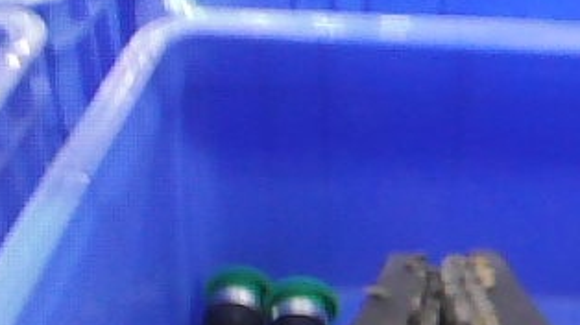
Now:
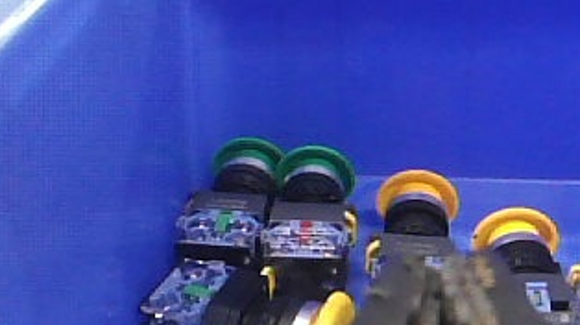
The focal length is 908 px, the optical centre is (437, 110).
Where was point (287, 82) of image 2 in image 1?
[276, 210]
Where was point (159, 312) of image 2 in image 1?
out of view
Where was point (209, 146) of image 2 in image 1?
[199, 274]
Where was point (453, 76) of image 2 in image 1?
[437, 208]
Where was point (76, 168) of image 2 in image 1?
out of view
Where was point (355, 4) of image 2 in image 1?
[343, 145]
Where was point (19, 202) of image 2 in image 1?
out of view
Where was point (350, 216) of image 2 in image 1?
out of view
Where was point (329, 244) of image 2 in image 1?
out of view
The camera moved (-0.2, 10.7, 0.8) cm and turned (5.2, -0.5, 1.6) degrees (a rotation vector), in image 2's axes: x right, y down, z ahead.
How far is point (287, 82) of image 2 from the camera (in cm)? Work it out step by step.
Same point in image 1: (276, 210)
Lens distortion: small
Corrected for the turn = (276, 210) rotated by (-5.2, 0.5, -1.6) degrees = (286, 299)
Disparity in y = 299 - 82 = 217 px
Pixels from centre = 299 - 110 = 189 px
Depth = (focal length * move down - pixels from centre * move ahead) / disparity = (908 * 10.7 - 189 * 0.8) / 217 = (9715.6 - 151.2) / 217 = 9564.4 / 217 = 44.1 cm
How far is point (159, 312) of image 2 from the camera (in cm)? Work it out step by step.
Same point in image 1: out of view, so can't triangulate
Estimated depth: about 34.1 cm
